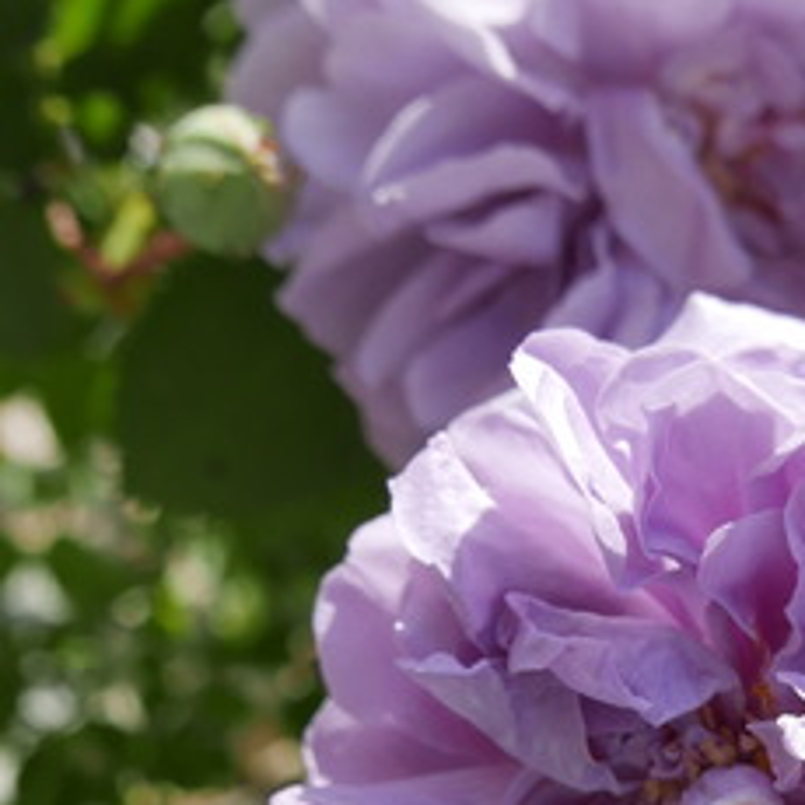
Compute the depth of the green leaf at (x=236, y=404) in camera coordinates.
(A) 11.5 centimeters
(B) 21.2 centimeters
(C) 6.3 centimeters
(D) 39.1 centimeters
D
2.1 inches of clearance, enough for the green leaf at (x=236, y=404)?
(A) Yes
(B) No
A
